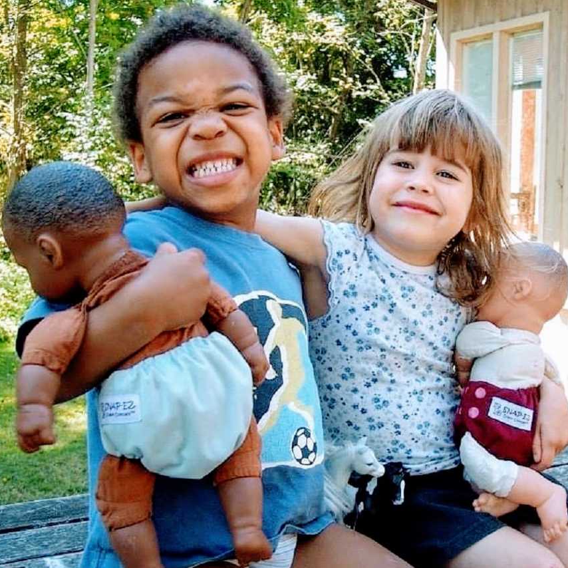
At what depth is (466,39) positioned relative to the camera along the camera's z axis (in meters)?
7.56

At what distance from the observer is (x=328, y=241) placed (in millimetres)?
2106

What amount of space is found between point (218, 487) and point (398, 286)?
32.1 inches

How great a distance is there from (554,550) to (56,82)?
44.9 feet

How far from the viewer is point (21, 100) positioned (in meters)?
13.6

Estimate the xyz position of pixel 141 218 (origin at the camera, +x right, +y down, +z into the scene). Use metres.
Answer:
(-0.29, -0.13, 1.73)

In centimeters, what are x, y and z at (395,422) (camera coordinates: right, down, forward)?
(27, 33, 204)

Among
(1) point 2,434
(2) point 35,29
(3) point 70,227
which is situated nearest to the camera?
(3) point 70,227

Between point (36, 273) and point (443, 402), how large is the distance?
3.59 feet

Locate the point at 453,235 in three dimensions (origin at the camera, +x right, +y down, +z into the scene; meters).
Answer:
(0.42, -0.12, 2.09)

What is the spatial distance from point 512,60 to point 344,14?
953 centimetres

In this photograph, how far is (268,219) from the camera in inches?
79.5

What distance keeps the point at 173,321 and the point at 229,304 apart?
146mm

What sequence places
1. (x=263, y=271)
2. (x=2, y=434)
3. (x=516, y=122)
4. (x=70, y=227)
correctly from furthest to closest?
(x=516, y=122) > (x=2, y=434) > (x=263, y=271) > (x=70, y=227)

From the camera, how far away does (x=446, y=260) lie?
2174 mm

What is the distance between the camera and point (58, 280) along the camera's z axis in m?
1.43

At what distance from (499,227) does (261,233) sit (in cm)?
65

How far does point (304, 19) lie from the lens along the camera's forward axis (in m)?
15.3

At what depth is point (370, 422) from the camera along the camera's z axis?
2041 mm

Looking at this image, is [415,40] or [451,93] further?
[415,40]

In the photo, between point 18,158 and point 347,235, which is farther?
point 18,158

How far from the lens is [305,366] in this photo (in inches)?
72.5

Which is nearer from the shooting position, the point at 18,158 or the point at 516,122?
the point at 516,122
